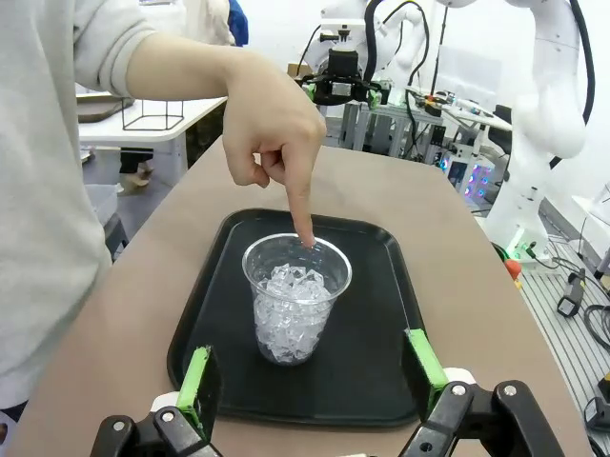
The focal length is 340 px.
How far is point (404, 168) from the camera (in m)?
0.83
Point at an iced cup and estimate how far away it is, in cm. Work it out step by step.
Pixel: (297, 281)
Opposite edges: (290, 233), (313, 349)
Size in the image = √((313 − 290)² + (349 − 233)²) = 118 px
Actual size ≈ 11.3 cm
Depth = focal length × actual size ÷ size in the image = 340 × 11.3 ÷ 118 = 32.6 cm
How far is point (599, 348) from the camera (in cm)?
54.1
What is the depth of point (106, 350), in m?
0.30
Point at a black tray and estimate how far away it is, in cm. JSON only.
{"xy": [350, 385], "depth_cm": 32.1}
